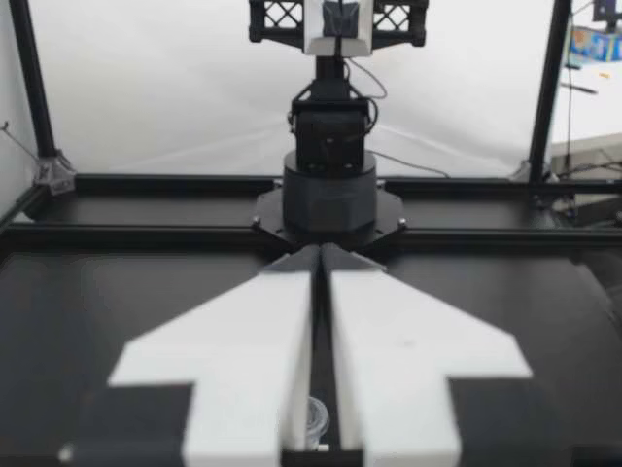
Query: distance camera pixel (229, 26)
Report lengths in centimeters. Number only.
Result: 86.9
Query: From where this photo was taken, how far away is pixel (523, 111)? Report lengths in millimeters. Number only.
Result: 909
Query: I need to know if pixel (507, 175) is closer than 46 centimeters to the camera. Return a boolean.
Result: False
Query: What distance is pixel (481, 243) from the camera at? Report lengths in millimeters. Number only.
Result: 768
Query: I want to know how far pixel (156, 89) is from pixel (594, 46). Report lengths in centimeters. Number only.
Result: 121.8
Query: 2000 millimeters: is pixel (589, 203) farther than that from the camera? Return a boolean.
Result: False
